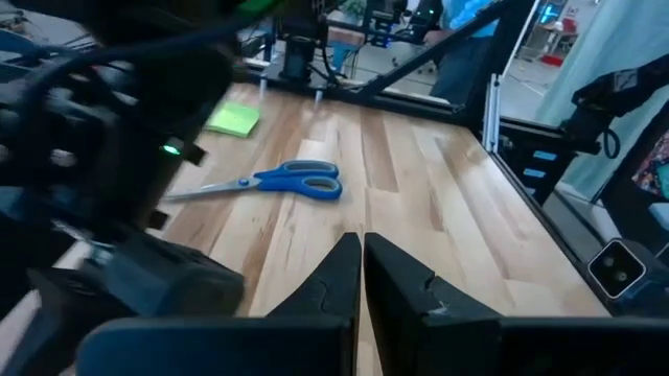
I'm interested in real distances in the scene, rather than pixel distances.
Input: Pixel [581, 184] is how far from pixel [605, 197]?
Output: Looks like 18.6 centimetres.
Input: Pixel [354, 75] vs pixel [605, 197], which is nearer the lens?
Output: pixel [354, 75]
Input: For this image, determine the depth of pixel [648, 239].
Output: About 186.1 centimetres.
